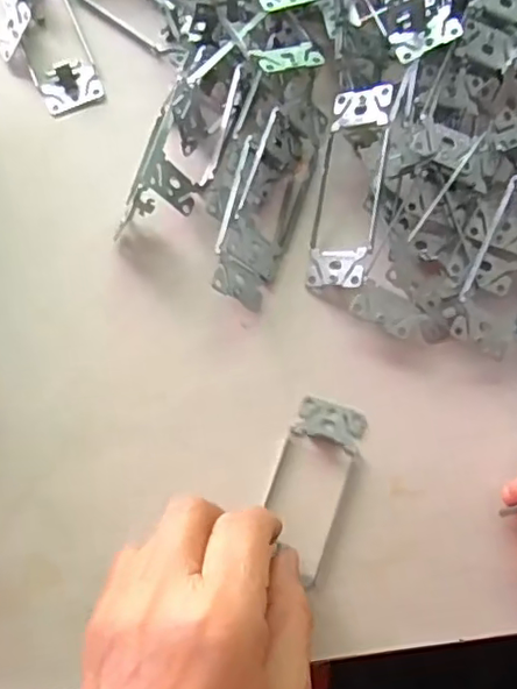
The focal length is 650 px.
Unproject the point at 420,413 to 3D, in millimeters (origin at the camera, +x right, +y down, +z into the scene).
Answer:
(83, 36, 334)

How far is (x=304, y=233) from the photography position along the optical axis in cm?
36.8

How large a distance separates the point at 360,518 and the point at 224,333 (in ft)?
0.390

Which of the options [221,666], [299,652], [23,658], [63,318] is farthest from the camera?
[63,318]

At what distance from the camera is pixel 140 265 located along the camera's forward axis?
363 millimetres

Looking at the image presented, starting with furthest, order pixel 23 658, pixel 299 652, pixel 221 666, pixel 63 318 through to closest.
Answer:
pixel 63 318, pixel 23 658, pixel 299 652, pixel 221 666

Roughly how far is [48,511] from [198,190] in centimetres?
19.0

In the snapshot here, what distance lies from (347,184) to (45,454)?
0.222m

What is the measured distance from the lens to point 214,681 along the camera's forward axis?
211mm

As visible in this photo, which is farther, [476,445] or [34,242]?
[34,242]

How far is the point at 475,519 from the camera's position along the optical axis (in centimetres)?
31.7

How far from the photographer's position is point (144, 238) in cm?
37.0

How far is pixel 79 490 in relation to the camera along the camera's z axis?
317 mm

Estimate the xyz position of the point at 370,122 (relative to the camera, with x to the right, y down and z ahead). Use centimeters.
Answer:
(5.8, -11.5, 35.5)

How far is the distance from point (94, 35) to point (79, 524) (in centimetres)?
28.7

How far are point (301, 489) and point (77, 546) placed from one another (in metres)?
0.113

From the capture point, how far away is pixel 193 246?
0.365m

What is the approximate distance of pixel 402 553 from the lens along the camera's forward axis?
313 mm

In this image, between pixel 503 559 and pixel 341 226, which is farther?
pixel 341 226

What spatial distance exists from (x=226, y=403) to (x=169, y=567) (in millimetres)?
111

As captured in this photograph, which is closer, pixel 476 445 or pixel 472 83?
pixel 476 445

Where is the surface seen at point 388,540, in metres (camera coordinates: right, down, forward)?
(0.064, 0.097, 0.316)

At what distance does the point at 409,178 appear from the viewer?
13.96 inches
